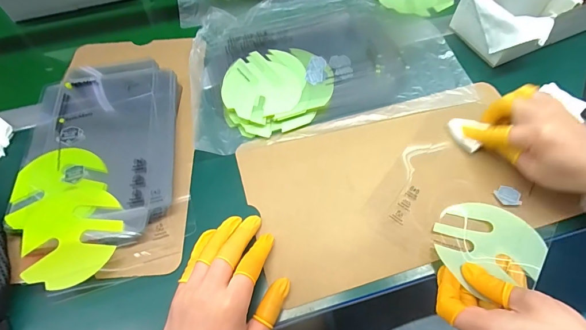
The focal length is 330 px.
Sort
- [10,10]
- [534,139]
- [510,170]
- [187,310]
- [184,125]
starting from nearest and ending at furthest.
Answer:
1. [187,310]
2. [534,139]
3. [510,170]
4. [184,125]
5. [10,10]

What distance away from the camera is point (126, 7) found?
0.575 m

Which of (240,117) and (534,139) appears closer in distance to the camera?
(534,139)

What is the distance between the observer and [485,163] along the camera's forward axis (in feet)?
1.177

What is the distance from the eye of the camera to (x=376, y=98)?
41.8cm

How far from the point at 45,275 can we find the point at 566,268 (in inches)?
37.16

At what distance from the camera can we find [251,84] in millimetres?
416

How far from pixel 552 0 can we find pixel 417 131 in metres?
0.264

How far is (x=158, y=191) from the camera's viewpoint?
33.6cm

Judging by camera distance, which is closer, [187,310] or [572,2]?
[187,310]

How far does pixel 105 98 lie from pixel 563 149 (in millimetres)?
492

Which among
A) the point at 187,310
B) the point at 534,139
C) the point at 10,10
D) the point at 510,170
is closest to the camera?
the point at 187,310

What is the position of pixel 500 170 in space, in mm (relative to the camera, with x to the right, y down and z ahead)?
(221, 6, 355)

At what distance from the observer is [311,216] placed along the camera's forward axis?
346 mm

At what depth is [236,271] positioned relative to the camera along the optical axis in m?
0.281

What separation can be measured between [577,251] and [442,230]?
62.3 centimetres

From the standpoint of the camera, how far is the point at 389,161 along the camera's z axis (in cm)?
37.4

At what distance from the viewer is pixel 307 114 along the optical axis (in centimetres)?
40.0

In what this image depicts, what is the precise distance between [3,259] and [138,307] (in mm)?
132

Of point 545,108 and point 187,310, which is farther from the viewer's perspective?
point 545,108

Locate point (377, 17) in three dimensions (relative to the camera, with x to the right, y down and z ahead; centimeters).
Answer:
(12.2, -21.2, 47.9)

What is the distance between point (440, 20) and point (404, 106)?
193 mm

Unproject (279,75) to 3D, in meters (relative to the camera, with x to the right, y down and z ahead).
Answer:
(-0.017, -0.114, 0.425)
